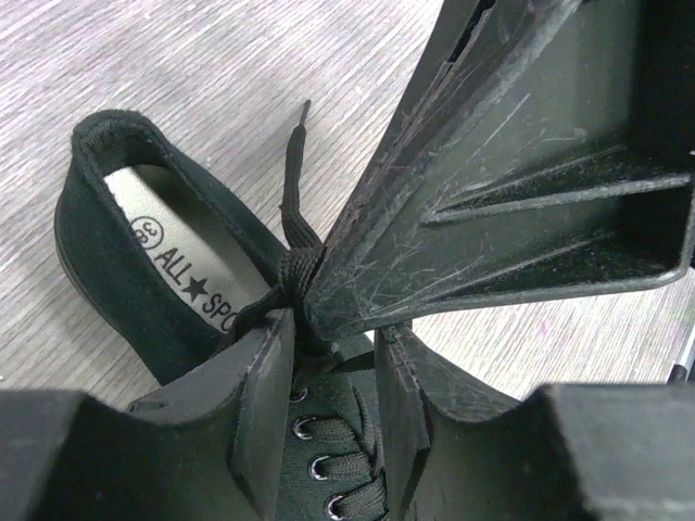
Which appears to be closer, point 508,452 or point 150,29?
point 508,452

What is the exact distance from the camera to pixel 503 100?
0.279 ft

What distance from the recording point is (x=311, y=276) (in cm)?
11.4

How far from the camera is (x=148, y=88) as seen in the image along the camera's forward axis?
0.676 feet

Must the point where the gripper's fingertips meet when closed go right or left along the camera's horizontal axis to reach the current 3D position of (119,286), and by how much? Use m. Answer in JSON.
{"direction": "left", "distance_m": 0.064}

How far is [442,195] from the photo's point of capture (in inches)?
3.70

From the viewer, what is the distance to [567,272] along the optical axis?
103mm

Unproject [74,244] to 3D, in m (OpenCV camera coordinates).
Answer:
(-0.087, -0.005, 0.146)

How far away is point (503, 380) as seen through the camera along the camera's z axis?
26.8 centimetres

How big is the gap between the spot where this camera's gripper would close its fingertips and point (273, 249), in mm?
41

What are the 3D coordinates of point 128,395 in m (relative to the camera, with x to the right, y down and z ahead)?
(-0.087, 0.054, 0.184)

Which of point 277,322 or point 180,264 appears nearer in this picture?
point 277,322

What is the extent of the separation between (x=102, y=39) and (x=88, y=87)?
0.077 ft

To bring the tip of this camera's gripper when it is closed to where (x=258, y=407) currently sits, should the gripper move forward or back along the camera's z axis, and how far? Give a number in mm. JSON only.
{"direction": "back", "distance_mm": 60}

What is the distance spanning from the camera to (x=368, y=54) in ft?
0.861

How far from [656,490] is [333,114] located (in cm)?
23.6

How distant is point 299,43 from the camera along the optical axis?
0.799 feet

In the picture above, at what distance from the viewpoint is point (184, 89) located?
21.3cm

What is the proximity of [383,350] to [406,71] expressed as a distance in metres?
0.207

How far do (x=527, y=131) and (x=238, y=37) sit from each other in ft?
0.607

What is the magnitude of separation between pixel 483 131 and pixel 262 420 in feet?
0.230

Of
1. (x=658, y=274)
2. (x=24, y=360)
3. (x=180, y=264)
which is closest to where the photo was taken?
(x=658, y=274)

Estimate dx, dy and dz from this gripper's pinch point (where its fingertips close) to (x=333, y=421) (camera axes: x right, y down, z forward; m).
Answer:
(0.001, 0.038, 0.015)

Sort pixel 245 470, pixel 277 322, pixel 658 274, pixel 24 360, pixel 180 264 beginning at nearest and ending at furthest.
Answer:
pixel 245 470
pixel 658 274
pixel 277 322
pixel 24 360
pixel 180 264

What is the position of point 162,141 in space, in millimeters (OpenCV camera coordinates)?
(-55, -35, 138)

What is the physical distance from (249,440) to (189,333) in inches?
2.86

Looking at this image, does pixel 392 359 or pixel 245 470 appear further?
pixel 392 359
